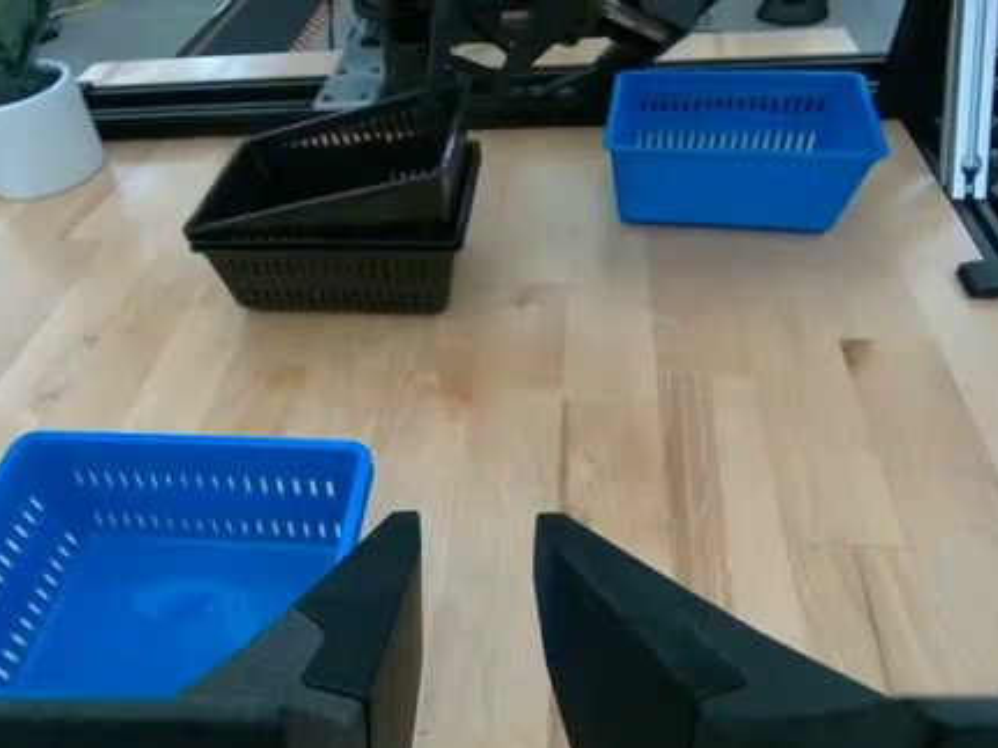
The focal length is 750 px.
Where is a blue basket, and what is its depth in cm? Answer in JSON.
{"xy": [718, 116], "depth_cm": 52.2}
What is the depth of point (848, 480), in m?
0.335
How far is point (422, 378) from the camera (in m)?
0.412
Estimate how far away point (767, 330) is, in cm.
40.9
